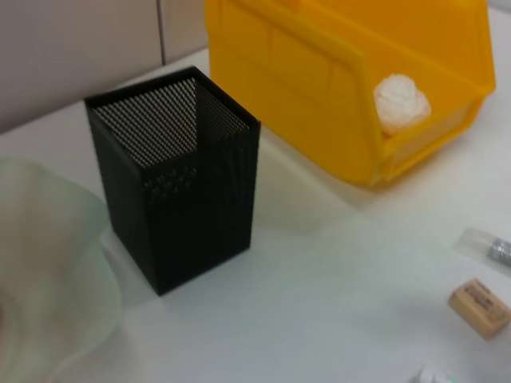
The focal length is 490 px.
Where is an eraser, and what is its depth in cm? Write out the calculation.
Position in the image: (478, 307)
Edge pixels: (467, 322), (493, 294)
Size in the image = √((493 − 467)² + (322 − 294)²) = 38 px
Actual size ≈ 2.3 cm
Distance from the camera = focal length × actual size ÷ size in the image = 490 × 2.3 ÷ 38 = 29.7 cm
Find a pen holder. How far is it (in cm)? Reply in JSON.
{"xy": [176, 199], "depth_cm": 25.5}
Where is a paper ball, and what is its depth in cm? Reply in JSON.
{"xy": [402, 99], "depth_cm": 39.4}
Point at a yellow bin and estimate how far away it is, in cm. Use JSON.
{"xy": [320, 64], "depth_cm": 33.1}
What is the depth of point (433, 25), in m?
0.393
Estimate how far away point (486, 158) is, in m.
0.416
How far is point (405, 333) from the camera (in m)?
0.294
